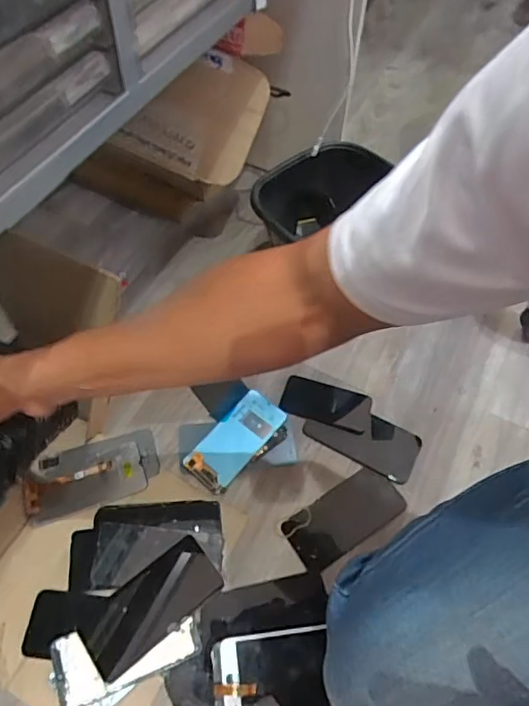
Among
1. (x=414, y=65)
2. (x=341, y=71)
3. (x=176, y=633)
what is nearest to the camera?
(x=176, y=633)

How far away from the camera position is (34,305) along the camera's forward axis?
2.066 ft

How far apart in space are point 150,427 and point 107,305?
0.655ft

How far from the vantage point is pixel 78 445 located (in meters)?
0.737

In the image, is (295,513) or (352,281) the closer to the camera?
(352,281)

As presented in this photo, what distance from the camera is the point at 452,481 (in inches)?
29.49

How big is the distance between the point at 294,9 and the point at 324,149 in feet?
0.679

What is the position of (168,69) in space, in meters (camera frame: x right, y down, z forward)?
(-0.110, -0.327, 0.590)

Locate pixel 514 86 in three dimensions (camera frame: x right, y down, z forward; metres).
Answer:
(0.096, -0.103, 0.202)

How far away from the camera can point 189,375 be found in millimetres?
436

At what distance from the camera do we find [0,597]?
2.090ft

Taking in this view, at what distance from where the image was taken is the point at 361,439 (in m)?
0.778

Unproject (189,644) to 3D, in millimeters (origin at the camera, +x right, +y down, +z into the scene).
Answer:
(-86, 330, 624)

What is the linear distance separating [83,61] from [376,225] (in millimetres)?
345

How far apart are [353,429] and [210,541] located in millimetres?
256

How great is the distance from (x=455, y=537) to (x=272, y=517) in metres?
0.350

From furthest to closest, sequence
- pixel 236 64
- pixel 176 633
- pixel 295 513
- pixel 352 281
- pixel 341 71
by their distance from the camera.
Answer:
pixel 341 71, pixel 236 64, pixel 295 513, pixel 176 633, pixel 352 281

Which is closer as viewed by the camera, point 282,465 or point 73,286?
point 73,286

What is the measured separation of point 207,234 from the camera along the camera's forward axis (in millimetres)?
1013

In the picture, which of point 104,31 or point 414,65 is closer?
point 104,31

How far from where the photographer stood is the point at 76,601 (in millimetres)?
642

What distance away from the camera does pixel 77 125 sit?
0.495 m

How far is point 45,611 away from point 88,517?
0.360 feet
